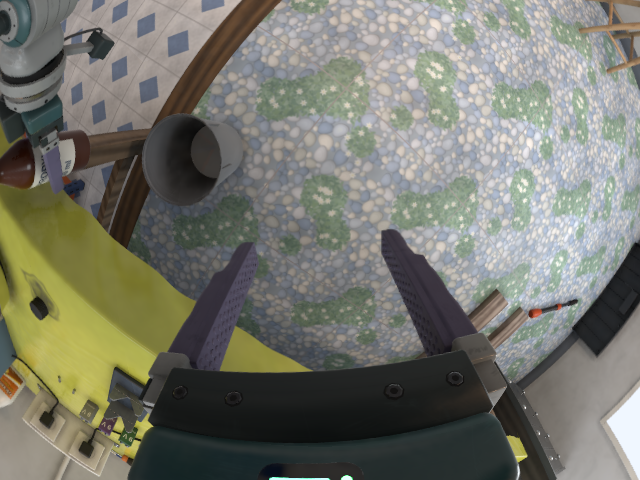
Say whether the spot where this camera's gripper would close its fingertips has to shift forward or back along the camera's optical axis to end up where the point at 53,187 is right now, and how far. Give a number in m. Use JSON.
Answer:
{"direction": "forward", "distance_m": 0.029}

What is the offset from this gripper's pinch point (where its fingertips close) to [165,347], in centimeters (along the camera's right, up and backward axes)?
(-16.9, -11.4, -7.0)

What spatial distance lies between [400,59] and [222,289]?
90.3cm

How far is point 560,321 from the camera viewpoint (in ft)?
4.00

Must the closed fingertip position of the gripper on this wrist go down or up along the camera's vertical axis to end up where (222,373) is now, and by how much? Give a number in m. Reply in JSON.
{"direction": "down", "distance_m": 0.030}

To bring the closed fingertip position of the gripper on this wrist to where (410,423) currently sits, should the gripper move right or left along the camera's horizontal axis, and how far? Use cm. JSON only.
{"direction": "right", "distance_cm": 1.9}

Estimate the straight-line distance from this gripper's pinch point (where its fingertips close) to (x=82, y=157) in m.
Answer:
0.34

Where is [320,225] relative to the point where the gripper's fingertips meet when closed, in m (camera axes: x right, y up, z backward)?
(0.003, 0.056, -0.765)

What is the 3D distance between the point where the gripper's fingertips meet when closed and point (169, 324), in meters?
0.22

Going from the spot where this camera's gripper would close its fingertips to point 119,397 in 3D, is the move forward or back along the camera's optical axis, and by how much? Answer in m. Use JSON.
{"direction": "forward", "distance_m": 0.062}

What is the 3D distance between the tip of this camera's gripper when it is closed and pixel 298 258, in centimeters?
82.4

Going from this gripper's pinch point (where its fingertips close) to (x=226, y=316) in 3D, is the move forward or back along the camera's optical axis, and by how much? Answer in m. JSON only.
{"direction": "back", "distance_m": 0.062}

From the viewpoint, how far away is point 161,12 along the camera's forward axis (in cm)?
58.1

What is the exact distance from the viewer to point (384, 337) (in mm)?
1161

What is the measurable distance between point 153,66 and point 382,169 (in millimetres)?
923

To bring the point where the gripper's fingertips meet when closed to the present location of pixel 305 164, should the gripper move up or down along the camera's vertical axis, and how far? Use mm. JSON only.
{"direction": "up", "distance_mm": 255}

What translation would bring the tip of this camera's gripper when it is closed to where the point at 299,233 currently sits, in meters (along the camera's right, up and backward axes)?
(-0.073, 0.028, -0.777)

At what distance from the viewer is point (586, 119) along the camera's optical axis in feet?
2.32

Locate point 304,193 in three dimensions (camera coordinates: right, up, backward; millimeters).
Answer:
(-53, 158, -886)

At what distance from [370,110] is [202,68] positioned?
58.9cm
